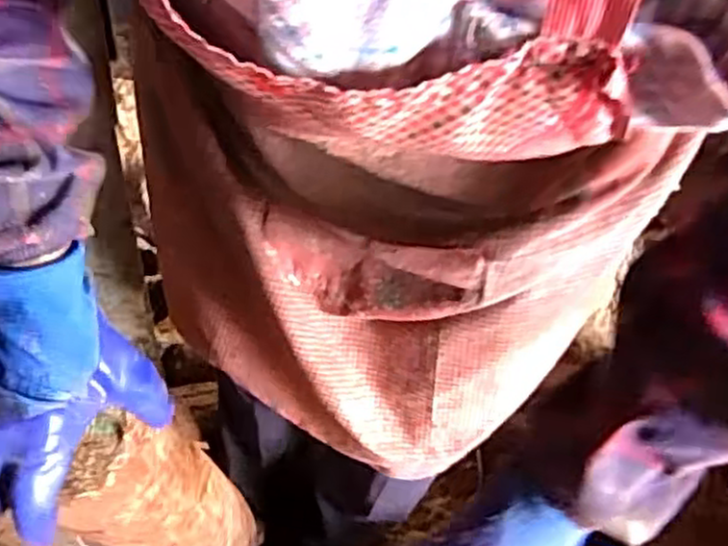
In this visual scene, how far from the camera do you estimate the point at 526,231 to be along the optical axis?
503 mm

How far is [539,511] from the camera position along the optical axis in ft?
1.379

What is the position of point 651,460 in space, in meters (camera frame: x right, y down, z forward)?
(0.136, 0.092, 0.396)

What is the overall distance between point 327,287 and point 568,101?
408 mm

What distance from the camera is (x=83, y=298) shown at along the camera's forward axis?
1.318 ft

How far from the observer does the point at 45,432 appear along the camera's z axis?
0.397 m

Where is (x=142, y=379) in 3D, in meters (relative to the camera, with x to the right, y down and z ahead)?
(-0.132, 0.063, 0.431)

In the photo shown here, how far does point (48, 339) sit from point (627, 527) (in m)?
0.316

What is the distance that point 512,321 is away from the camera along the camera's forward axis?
616mm

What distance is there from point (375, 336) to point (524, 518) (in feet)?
0.919

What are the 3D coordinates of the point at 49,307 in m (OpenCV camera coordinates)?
(-0.171, 0.019, 0.386)

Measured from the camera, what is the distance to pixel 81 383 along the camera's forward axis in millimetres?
399

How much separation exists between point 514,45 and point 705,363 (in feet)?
0.674

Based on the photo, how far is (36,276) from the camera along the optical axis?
0.383m

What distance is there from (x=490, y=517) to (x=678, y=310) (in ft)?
0.477

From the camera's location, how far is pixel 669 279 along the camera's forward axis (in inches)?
15.01

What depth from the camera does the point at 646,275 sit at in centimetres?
39.7
